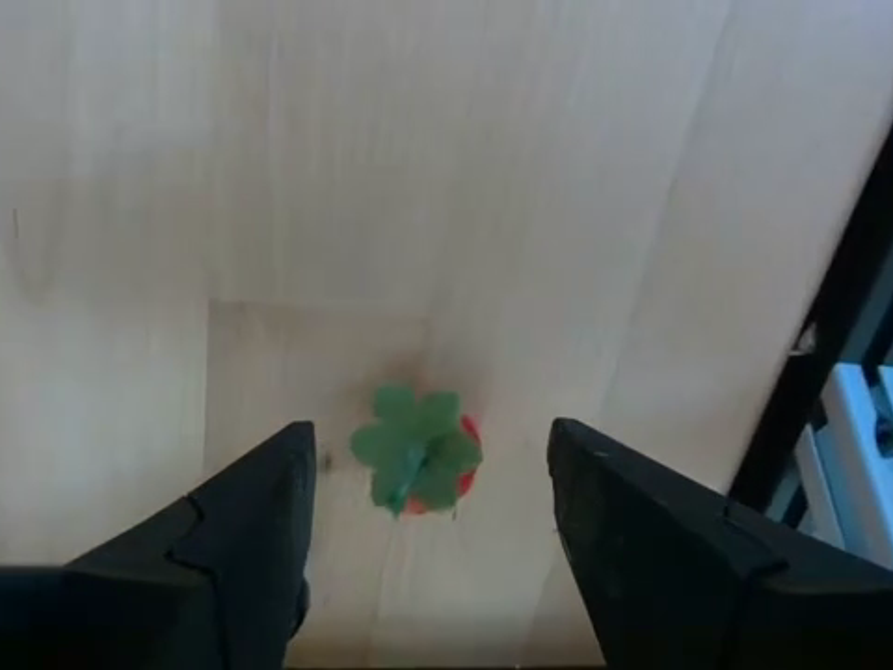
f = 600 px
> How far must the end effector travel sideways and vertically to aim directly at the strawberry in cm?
0.2 centimetres to the right; 1.0 centimetres down
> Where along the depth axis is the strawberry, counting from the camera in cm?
12.9 centimetres
